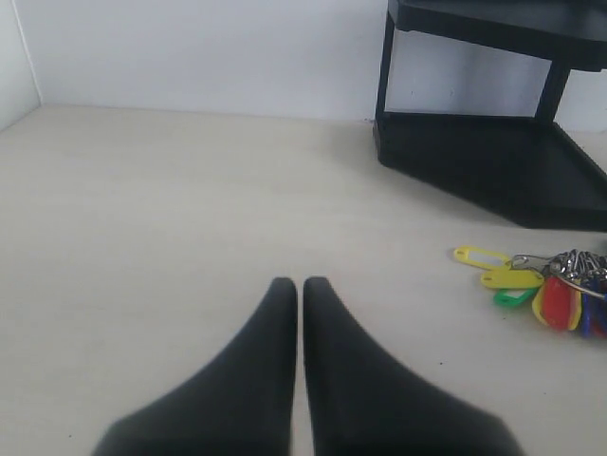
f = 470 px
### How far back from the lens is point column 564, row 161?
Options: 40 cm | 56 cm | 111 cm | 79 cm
56 cm

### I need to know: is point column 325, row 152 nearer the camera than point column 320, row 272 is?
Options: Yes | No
No

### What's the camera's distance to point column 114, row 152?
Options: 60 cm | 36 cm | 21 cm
60 cm

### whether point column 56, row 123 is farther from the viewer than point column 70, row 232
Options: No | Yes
Yes

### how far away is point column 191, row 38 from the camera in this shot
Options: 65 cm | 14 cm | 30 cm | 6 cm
65 cm

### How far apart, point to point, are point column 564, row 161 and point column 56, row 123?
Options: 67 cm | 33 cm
67 cm

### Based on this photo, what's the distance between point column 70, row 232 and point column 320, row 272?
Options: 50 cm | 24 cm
24 cm

